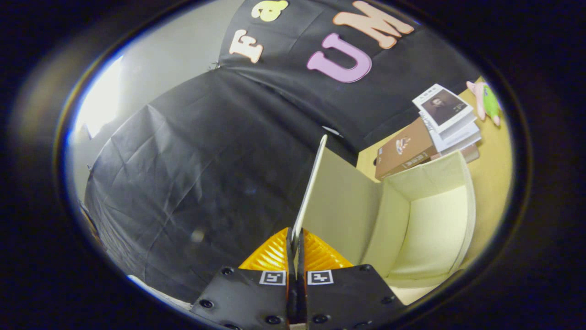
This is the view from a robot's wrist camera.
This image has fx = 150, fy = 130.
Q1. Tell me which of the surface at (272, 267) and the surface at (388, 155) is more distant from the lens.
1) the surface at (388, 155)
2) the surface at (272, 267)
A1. 1

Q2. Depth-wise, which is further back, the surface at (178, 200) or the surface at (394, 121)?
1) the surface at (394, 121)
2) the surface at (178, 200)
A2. 1

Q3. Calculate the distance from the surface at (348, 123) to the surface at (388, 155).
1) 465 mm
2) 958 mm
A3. 1

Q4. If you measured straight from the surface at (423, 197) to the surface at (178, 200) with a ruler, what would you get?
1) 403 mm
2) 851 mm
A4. 2

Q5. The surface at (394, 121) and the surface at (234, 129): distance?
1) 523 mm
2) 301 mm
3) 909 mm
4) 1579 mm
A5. 3

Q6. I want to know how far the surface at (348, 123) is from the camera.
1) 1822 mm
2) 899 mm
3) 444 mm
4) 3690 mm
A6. 2

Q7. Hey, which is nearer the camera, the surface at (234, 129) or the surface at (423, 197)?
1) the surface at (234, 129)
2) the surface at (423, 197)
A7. 2

